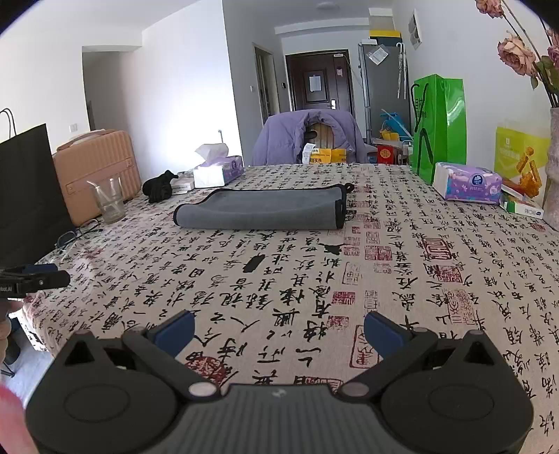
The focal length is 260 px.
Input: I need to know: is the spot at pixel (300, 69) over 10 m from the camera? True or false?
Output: False.
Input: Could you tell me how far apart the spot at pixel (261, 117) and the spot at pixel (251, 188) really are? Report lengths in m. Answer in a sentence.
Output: The spot at pixel (261, 117) and the spot at pixel (251, 188) are 3.30 m apart.
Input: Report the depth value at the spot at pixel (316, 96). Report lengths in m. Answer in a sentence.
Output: The image puts the spot at pixel (316, 96) at a depth of 4.31 m.
